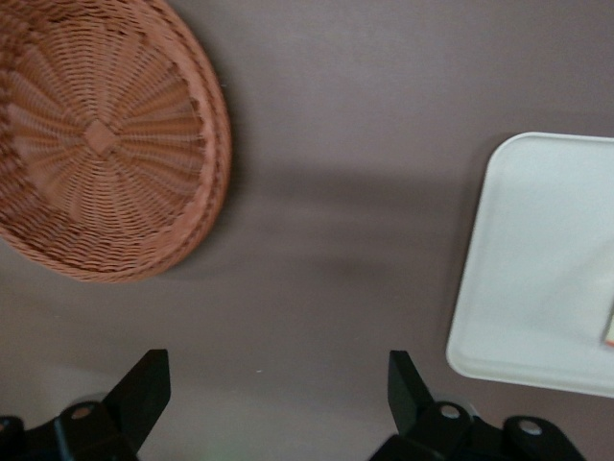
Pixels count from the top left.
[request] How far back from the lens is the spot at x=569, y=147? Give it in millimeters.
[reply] Approximately 336 millimeters.
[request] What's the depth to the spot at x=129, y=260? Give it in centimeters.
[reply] Looks like 39.3 centimeters.
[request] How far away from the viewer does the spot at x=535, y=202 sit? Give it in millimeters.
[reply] That's 355 millimeters.
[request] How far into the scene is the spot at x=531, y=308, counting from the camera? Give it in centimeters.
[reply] It's about 39.0 centimeters away.
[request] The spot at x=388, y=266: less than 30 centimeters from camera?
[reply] No
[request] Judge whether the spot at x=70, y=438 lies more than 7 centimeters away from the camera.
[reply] Yes
